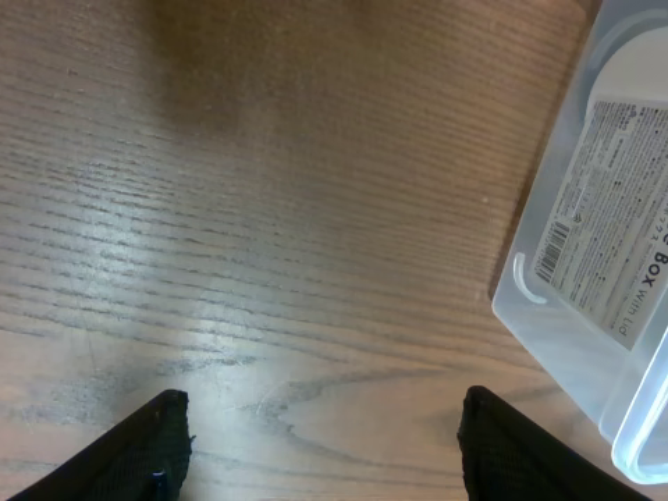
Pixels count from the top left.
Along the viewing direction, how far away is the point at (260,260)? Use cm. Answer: Depth: 19.8 centimeters.
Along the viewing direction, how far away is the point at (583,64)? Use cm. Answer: Depth: 19.8 centimeters.
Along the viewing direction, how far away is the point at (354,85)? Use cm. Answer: Depth: 17.8 centimeters.
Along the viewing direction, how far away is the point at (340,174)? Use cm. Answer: Depth: 19.2 centimeters.
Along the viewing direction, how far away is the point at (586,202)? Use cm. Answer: Depth: 16.9 centimeters.
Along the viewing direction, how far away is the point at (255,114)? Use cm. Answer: Depth: 17.3 centimeters.
